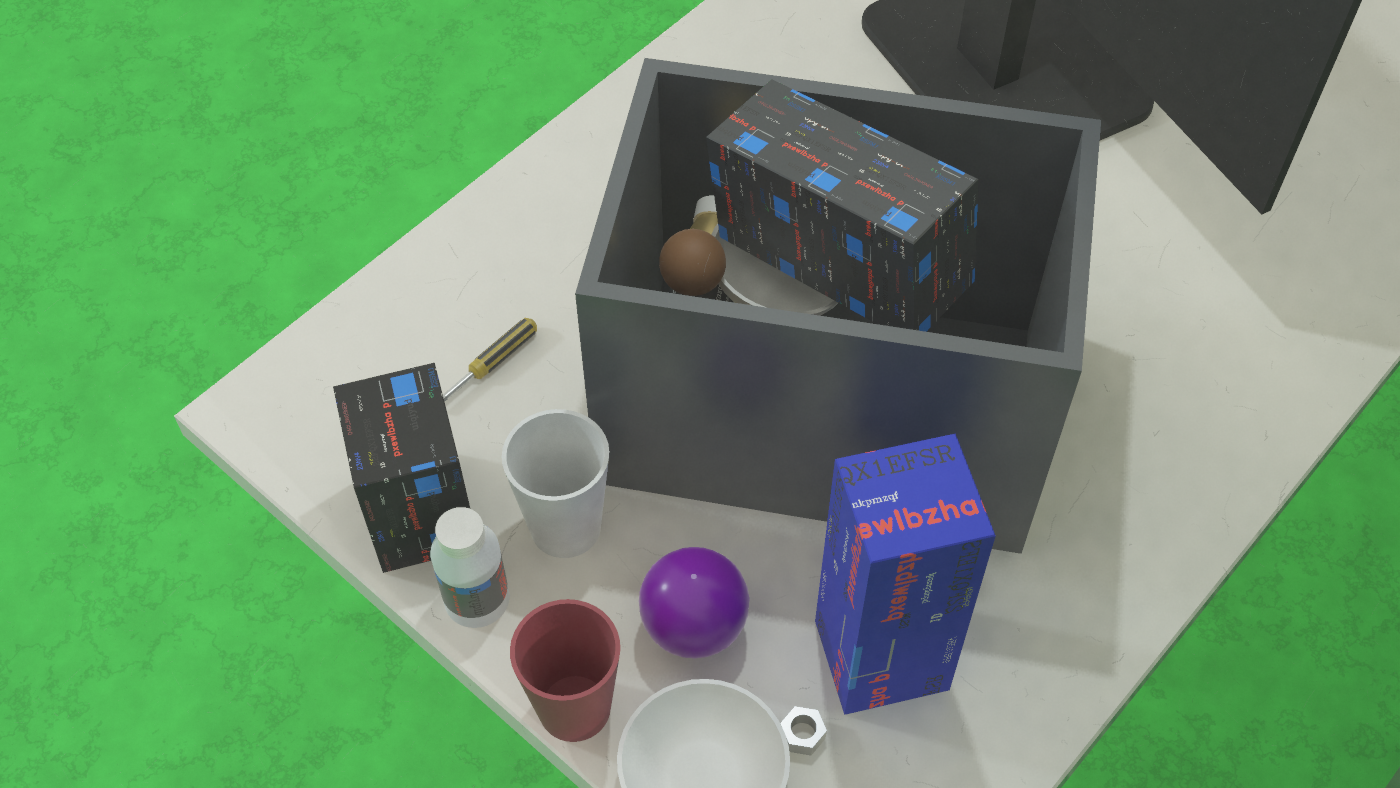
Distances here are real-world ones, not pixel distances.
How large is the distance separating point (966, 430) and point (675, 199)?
296mm

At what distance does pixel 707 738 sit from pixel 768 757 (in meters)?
0.043

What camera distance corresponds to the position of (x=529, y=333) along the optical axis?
4.040ft

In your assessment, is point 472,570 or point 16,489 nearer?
point 472,570

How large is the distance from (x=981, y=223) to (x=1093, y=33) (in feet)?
0.691

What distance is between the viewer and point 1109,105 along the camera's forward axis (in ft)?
4.459

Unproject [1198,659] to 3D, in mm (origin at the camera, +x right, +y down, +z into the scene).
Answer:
(571, 304, 1900)

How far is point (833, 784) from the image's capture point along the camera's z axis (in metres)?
1.046

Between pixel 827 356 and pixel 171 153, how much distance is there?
1609 mm

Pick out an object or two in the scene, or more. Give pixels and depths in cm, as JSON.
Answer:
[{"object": "cup", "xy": [567, 665], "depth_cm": 107.3}]

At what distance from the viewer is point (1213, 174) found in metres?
1.330

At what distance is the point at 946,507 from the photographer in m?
0.919

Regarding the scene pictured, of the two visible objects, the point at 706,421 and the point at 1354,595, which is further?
the point at 1354,595

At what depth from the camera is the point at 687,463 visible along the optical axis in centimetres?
112.4

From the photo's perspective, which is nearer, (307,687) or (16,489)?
(307,687)

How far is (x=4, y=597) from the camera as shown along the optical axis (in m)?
1.948

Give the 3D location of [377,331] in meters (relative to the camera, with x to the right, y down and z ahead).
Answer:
(-0.242, -0.047, 1.245)

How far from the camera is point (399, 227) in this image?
2261mm
